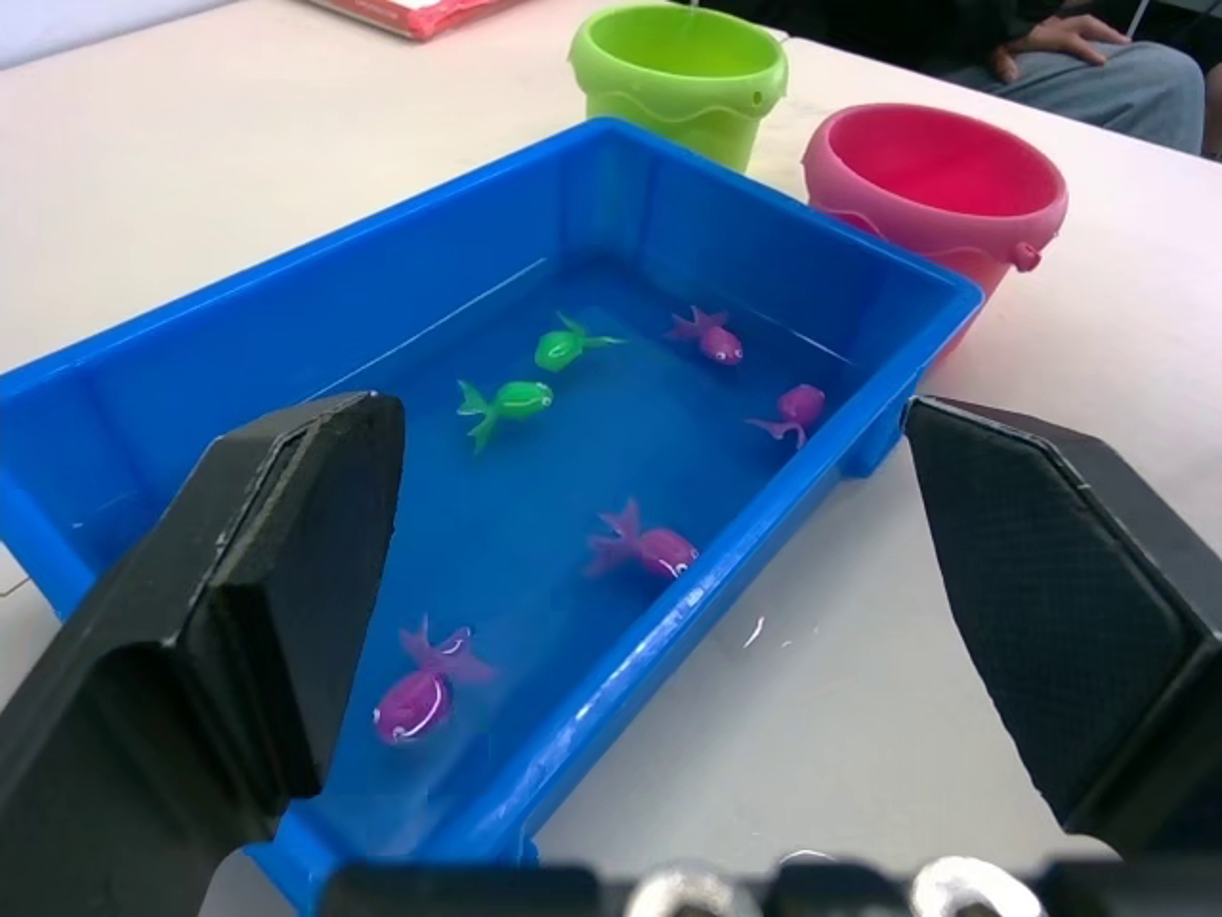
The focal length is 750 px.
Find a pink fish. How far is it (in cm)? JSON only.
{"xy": [799, 405], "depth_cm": 30.6}
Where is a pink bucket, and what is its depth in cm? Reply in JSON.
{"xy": [930, 180], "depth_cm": 38.1}
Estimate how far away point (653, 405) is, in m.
0.311
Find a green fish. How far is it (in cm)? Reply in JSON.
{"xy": [520, 400], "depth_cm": 29.3}
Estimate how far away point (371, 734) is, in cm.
20.8
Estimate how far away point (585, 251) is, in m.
0.381
